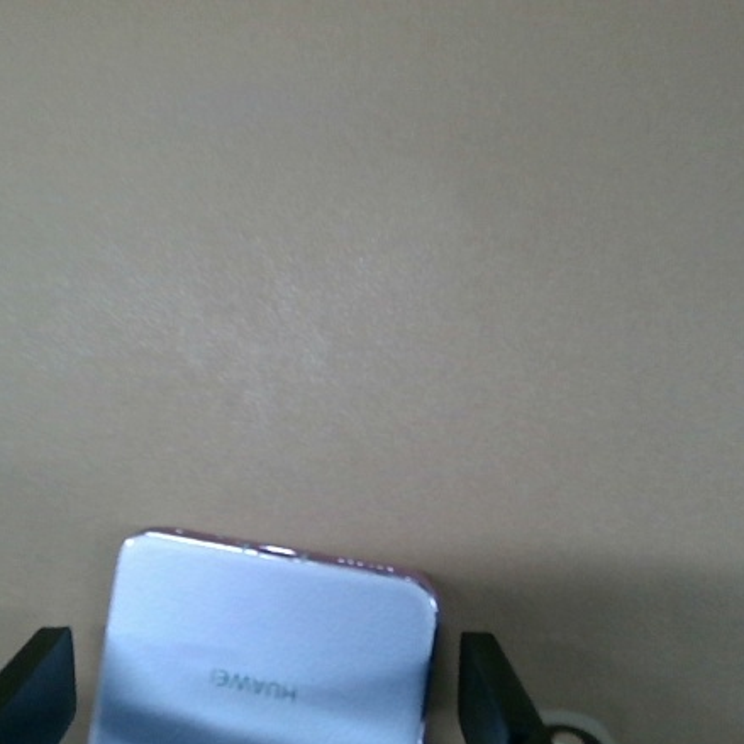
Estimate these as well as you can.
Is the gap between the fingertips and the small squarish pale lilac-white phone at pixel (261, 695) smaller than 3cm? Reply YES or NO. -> YES
